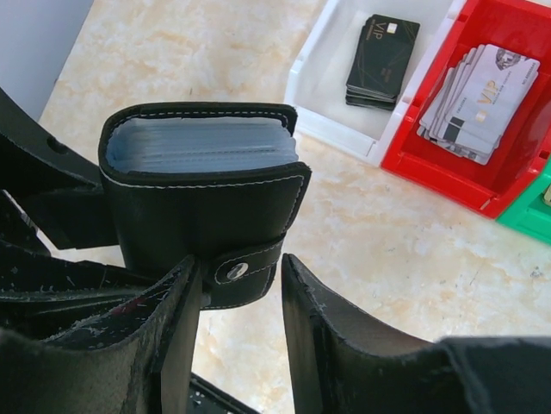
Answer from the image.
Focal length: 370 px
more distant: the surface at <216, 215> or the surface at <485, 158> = surface at <485, 158>
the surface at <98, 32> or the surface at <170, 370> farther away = surface at <98, 32>
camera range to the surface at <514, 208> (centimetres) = 35.5
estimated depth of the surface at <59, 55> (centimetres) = 55.2
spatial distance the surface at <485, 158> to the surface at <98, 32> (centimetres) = 53.1
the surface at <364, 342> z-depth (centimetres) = 6.8
